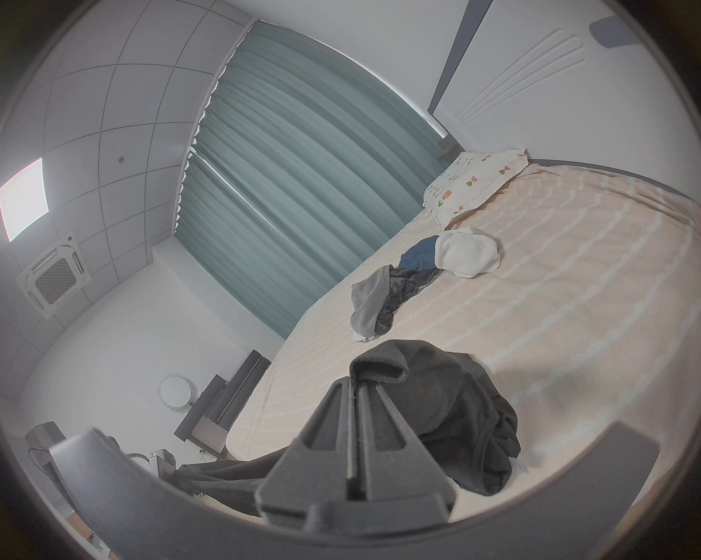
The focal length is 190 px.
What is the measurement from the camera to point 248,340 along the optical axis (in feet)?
8.681

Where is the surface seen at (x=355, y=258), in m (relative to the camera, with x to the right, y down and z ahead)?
(0.053, -0.218, 1.915)

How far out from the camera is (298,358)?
1.005m

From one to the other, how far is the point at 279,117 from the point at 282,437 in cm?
220.3

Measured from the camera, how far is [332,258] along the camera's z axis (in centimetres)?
198.2

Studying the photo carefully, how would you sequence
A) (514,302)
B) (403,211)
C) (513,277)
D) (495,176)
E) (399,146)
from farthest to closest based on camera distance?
(403,211) → (399,146) → (495,176) → (513,277) → (514,302)

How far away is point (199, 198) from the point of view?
1.990 m

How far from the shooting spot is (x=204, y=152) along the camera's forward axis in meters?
1.625

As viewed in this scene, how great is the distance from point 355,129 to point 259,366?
3.176 meters

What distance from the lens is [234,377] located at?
7.300ft

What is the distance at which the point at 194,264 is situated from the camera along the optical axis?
101.69 inches

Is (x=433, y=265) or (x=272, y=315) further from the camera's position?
(x=272, y=315)

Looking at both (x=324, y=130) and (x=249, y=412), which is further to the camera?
(x=324, y=130)

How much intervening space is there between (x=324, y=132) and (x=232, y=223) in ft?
5.049

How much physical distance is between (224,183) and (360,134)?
1.610 meters

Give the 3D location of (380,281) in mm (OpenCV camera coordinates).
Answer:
(96, 3, 575)

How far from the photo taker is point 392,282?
0.573 meters

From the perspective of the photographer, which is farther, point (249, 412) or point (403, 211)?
point (403, 211)

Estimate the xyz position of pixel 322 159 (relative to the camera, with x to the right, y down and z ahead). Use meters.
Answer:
(-0.237, -1.052, 1.470)

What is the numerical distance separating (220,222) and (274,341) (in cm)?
198.5

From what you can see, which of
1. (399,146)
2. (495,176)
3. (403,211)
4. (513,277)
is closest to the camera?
(513,277)

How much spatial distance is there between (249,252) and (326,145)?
1579mm

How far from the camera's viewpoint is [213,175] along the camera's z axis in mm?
1770
